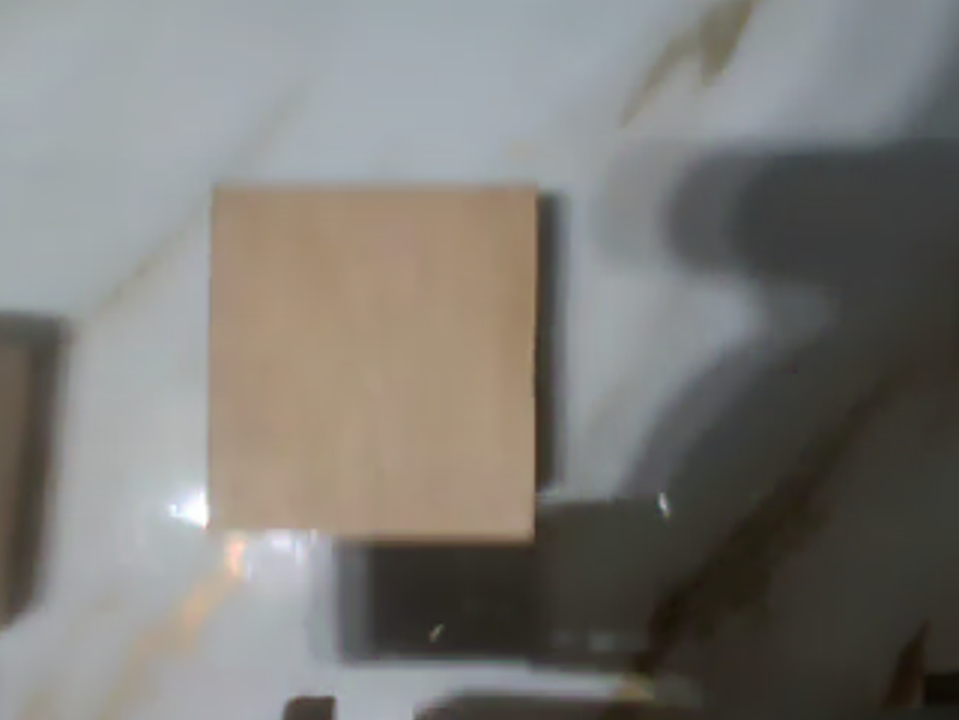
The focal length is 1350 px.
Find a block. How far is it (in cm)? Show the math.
Location: (371, 279)
Edge pixels: (373, 189), (373, 536)
Apparent size = 536 - 189 = 347 px
True size ≈ 6.0 cm
Depth = focal length × true size / apparent size = 1350 × 6.0 / 347 = 23.3 cm
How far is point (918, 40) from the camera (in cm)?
28.9
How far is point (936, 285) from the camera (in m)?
0.288
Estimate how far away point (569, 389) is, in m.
0.292
